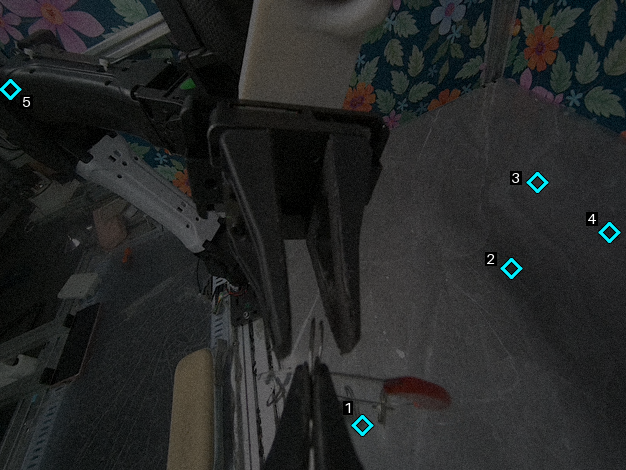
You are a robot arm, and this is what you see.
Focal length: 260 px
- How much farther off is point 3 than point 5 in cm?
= 24.9
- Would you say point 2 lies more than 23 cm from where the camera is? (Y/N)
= Y
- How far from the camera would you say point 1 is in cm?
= 35.7
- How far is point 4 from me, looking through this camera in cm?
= 40.8
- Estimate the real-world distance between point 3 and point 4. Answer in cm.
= 12.8
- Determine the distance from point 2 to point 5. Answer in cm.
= 65.0
